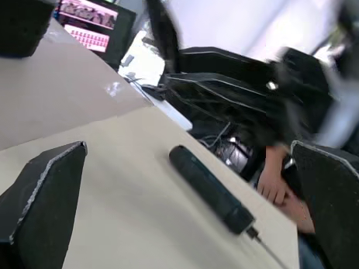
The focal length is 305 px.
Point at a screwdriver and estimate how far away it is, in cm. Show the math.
Position in the image: (209, 188)
Opposite edges: (174, 147), (247, 230)
Apparent span = sqrt((247 - 174)**2 + (230 - 147)**2) = 111 px
Real span ~ 16.4 cm
Depth = focal length * real span / apparent span = 305 * 16.4 / 111 = 45.1 cm
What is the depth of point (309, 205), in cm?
9.0
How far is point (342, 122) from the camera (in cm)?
17.4
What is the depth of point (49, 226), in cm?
7.0
